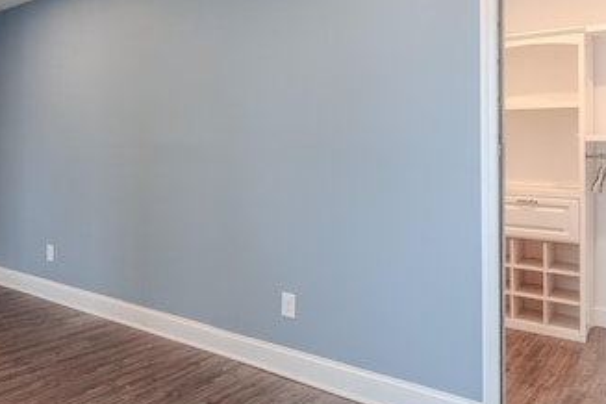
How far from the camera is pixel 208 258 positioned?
3.49 meters

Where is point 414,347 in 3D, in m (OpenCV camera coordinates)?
(0.49, 0.67, 2.83)

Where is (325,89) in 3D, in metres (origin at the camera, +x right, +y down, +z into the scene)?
(0.11, -0.61, 2.96)

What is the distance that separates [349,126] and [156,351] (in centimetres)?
185

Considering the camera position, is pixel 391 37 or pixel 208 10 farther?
pixel 208 10

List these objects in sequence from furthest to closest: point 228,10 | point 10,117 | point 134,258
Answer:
1. point 10,117
2. point 134,258
3. point 228,10

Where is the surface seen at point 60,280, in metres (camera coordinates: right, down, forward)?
(-2.02, 0.66, 4.33)

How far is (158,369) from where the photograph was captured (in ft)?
10.4

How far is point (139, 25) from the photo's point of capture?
145 inches

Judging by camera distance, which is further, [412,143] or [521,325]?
[521,325]

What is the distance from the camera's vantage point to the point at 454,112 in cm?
262

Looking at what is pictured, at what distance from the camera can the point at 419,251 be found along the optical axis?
109 inches

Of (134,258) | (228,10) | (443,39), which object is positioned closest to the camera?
(443,39)

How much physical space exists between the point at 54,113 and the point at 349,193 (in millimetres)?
2741

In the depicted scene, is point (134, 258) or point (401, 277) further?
point (134, 258)

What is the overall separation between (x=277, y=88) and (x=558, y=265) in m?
2.55

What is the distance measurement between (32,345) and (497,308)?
272 cm

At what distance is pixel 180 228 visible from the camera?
3599 millimetres

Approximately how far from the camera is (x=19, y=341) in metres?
3.44

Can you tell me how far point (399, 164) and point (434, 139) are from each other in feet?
0.66

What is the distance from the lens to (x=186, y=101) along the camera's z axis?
138 inches

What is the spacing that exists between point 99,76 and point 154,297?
172 centimetres

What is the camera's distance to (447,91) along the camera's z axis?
263 cm
